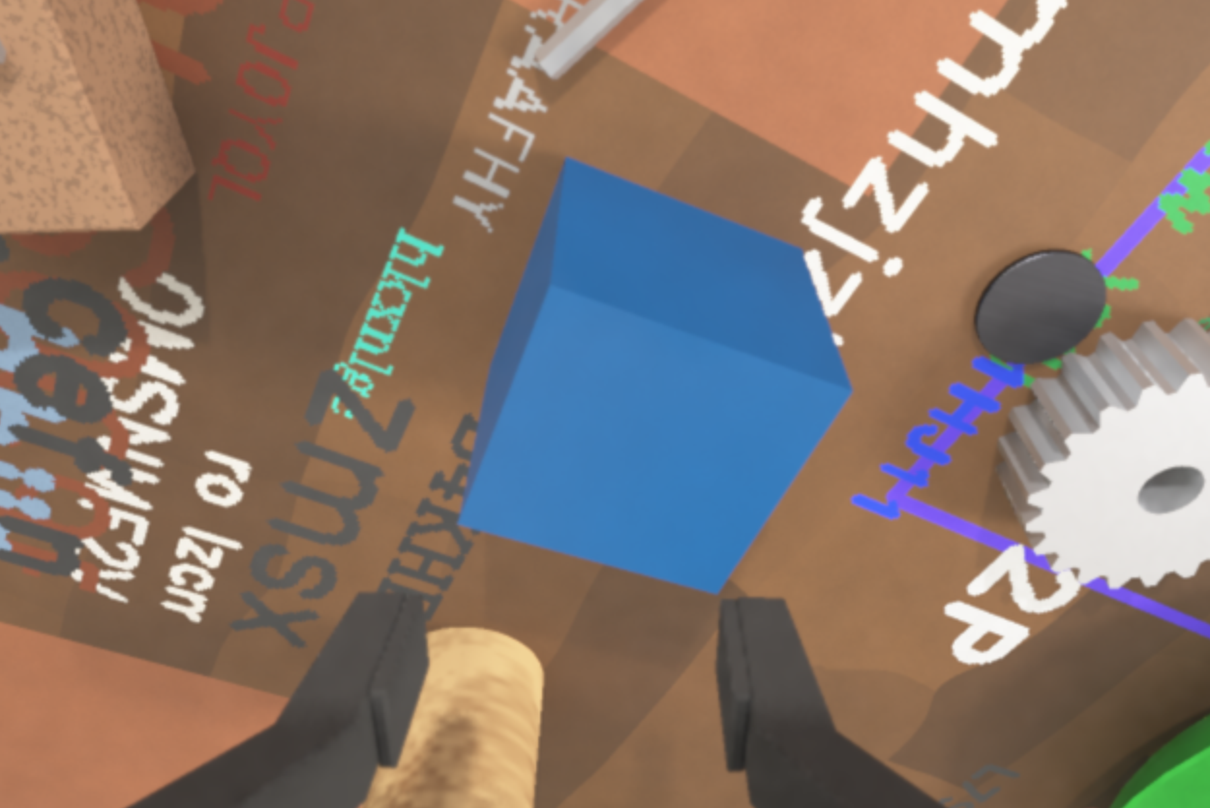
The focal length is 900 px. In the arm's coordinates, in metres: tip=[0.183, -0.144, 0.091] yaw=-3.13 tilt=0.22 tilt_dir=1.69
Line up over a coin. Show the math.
Coin: at (1040, 307)
Going straight down, the gripper lands at: (582, 433)
Gap right in the image ≈ 0.089 m
Gap up in the image ≈ -0.003 m
Image right, in the arm's axes = (cos(yaw), sin(yaw)) = (cos(-3.13), sin(-3.13)) = (-1.000, -0.012)
Image up, in the arm's axes = (-sin(yaw), cos(yaw)) = (0.012, -1.000)
Move = gap right * image right + gap up * image up = 0.089 * (-1.000, -0.012) + (-0.003) * (0.012, -1.000) = (-0.089, 0.002) m
Goal = tip + move = (0.183, -0.144) + (-0.089, 0.002) = (0.094, -0.142) m
Length of the move = sqrt((-0.089)^2 + 0.002^2) = 0.089 m
Lined up before moving (within 0.02 m)? 0.089 >= 0.02, so no
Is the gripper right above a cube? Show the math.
Cube: at (651, 384)
Going straight down, the gripper lands at: (582, 433)
Gap right in the image ≈ 0.011 m
Gap up in the image ≈ 0.010 m
Image right, in the arm's axes = (cos(yaw), sin(yaw)) = (cos(-3.13), sin(-3.13)) = (-1.000, -0.012)
Image up, in the arm's axes = (-sin(yaw), cos(yaw)) = (0.012, -1.000)
Move = gap right * image right + gap up * image up = 0.011 * (-1.000, -0.012) + 0.010 * (0.012, -1.000) = (-0.011, -0.010) m
Goal = tip + move = (0.183, -0.144) + (-0.011, -0.010) = (0.172, -0.154) m
Length of the move = sqrt((-0.011)^2 + (-0.010)^2) = 0.015 m
Lined up (within 0.02 m)? 0.015 < 0.02, so yes
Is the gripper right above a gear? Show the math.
Gear: at (1145, 431)
Going straight down, the gripper lands at: (582, 433)
Gap right in the image ≈ 0.109 m
Gap up in the image ≈ -0.020 m
Image right, in the arm's axes = (cos(yaw), sin(yaw)) = (cos(-3.13), sin(-3.13)) = (-1.000, -0.012)
Image up, in the arm's axes = (-sin(yaw), cos(yaw)) = (0.012, -1.000)
Move = gap right * image right + gap up * image up = 0.109 * (-1.000, -0.012) + (-0.020) * (0.012, -1.000) = (-0.109, 0.019) m
Goal = tip + move = (0.183, -0.144) + (-0.109, 0.019) = (0.074, -0.125) m
Length of the move = sqrt((-0.109)^2 + 0.019^2) = 0.111 m
Lined up (within 0.02 m)? 0.111 >= 0.02, so no
